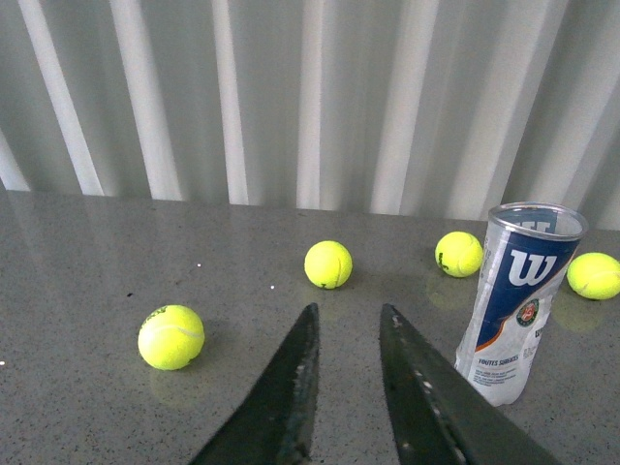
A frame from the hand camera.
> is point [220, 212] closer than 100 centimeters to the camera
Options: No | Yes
Yes
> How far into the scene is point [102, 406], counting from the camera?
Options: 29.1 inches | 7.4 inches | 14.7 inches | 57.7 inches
14.7 inches
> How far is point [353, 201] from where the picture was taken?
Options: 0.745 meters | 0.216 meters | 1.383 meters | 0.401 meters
0.745 meters
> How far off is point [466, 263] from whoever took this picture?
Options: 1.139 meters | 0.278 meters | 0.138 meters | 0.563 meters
0.563 meters
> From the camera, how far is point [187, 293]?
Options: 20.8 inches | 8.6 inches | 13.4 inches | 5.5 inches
20.8 inches
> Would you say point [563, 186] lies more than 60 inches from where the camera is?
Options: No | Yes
No
